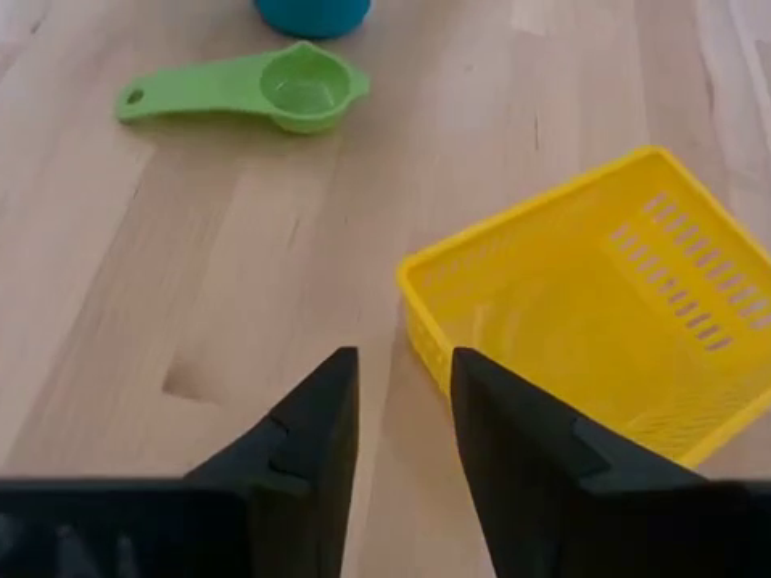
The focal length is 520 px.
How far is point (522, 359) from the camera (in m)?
0.238
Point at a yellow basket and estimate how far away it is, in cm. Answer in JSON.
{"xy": [622, 298], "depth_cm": 26.1}
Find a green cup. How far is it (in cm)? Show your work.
Pixel: (258, 89)
Edge pixels: (141, 77), (365, 91)
Apparent span = √((365 - 141)² + (91 - 77)²) = 224 px
True span ≈ 12.0 cm
Depth = focal length · true span / apparent span = 520 · 12.0 / 224 = 27.9 cm
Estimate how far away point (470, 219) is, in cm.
27.1
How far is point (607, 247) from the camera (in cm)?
27.0
